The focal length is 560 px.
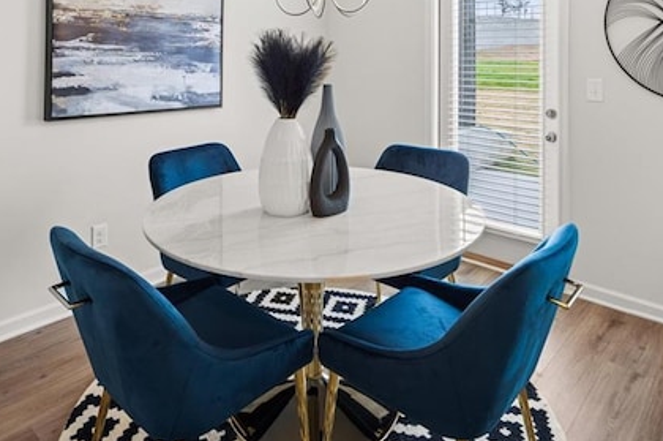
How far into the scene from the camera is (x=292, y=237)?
5.31 ft

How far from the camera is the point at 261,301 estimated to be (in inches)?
116

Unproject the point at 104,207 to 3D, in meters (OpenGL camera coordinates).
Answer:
(-1.18, 0.07, -2.89)

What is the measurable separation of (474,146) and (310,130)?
3.88 ft

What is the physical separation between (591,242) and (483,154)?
820 millimetres

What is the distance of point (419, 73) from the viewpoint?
3.62m

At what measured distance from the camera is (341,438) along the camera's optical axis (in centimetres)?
193

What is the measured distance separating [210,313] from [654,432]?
1558 millimetres

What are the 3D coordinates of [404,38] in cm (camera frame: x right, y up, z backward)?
(48, 120, -364)

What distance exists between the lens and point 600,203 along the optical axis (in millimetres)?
3004

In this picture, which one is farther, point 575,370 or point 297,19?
point 297,19

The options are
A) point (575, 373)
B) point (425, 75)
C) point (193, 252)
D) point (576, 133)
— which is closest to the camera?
point (193, 252)

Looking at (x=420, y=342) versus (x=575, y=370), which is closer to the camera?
(x=420, y=342)

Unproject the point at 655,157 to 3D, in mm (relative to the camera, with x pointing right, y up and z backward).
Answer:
(1568, 311, -2764)

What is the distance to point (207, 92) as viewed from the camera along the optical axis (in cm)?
322

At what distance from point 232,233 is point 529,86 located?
2.26m

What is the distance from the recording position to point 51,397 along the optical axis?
2166 mm

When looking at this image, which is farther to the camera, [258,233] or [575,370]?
[575,370]

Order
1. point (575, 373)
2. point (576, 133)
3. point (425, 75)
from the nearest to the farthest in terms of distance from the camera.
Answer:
point (575, 373), point (576, 133), point (425, 75)

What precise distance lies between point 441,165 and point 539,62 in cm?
109

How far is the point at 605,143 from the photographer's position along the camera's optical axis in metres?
2.92

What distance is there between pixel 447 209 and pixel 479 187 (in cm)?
178

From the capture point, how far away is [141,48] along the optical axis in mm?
2811
